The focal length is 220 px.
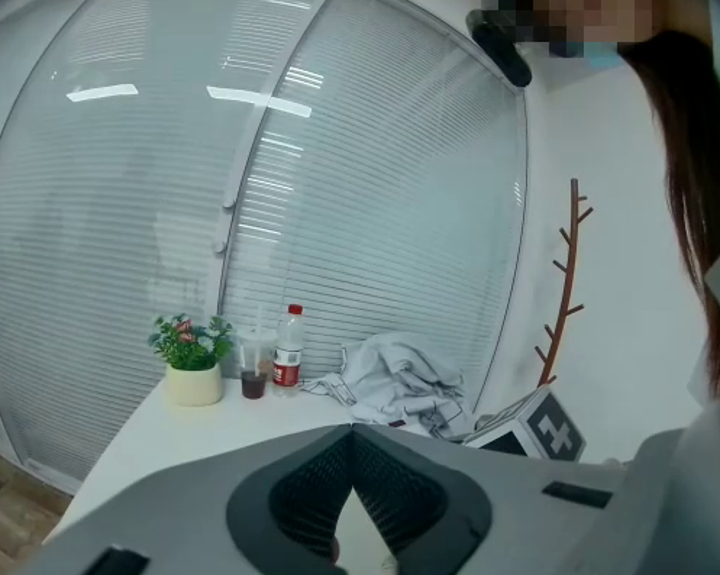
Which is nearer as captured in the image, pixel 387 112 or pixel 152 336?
pixel 152 336

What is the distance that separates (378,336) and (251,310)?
348 millimetres

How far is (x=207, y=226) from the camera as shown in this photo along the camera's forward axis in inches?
18.08

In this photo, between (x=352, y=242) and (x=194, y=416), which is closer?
(x=194, y=416)

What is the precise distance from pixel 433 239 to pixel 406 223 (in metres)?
0.115

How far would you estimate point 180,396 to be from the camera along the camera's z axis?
32.5 centimetres

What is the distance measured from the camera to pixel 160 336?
1.103 ft

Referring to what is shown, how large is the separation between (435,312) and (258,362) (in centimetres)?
57.6

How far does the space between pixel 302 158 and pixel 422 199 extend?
14.98 inches

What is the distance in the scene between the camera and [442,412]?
1.313 feet

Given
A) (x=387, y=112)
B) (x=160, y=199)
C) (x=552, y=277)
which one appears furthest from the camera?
(x=552, y=277)

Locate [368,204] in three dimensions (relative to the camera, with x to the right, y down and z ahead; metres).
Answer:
(0.025, -0.237, 0.614)

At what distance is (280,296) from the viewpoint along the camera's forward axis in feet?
1.796

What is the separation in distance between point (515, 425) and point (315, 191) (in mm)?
604

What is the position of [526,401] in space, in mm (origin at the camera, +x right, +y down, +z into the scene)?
(125, 81, 127)

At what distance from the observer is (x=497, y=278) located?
84.5cm

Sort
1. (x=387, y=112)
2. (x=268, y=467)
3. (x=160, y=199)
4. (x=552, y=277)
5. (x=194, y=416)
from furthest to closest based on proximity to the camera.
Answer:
(x=552, y=277) → (x=387, y=112) → (x=160, y=199) → (x=194, y=416) → (x=268, y=467)

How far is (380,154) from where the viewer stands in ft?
2.012

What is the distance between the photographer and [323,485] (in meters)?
0.067

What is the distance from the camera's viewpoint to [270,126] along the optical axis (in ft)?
1.623

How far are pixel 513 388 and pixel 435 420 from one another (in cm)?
74.7

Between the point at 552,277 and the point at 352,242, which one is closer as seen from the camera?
the point at 352,242

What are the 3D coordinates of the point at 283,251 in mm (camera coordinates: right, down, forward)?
(-195, -95, 542)
